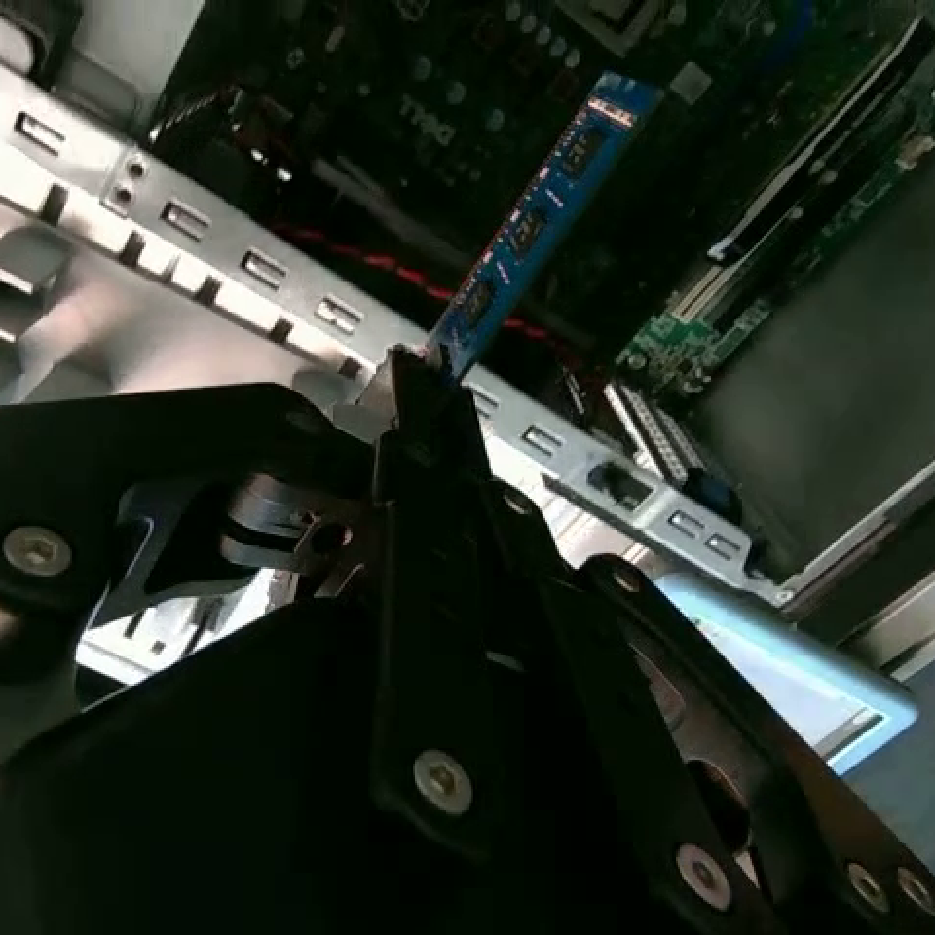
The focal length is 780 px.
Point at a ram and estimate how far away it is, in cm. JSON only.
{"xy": [544, 203], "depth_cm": 15.1}
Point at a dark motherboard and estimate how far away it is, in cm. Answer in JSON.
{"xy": [388, 96], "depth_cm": 31.2}
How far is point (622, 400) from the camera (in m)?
0.341
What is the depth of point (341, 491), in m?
0.119
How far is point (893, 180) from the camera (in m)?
0.322
